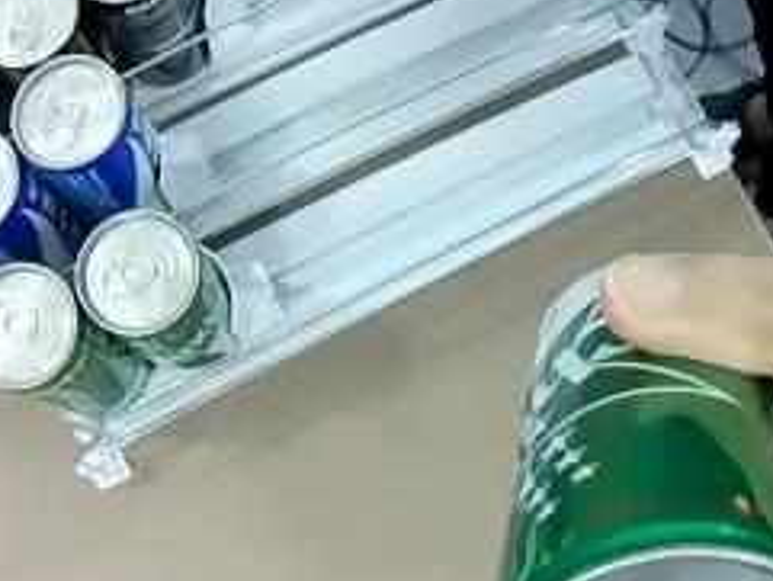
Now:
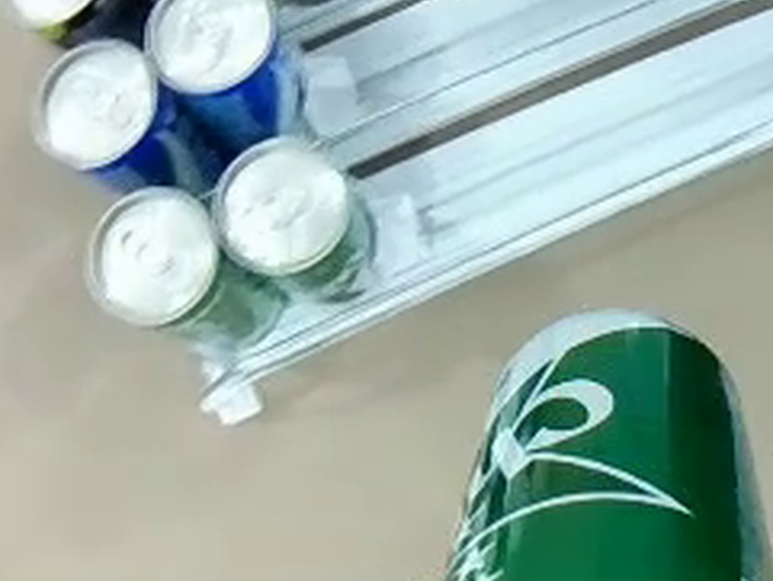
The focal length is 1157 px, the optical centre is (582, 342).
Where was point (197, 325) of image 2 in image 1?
[65, 393]
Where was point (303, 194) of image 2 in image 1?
[157, 259]
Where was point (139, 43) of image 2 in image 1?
[5, 126]
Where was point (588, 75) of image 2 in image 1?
[430, 139]
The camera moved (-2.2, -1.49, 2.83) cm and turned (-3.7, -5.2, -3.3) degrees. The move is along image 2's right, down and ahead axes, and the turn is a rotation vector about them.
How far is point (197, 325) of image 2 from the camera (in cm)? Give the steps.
Match in image 1: (65, 393)
Lens distortion: too large to triangulate
Depth by eye ≈ 44.1 cm
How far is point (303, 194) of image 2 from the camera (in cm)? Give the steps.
Match in image 1: (157, 259)
Lens distortion: too large to triangulate
Depth by eye ≈ 42.6 cm
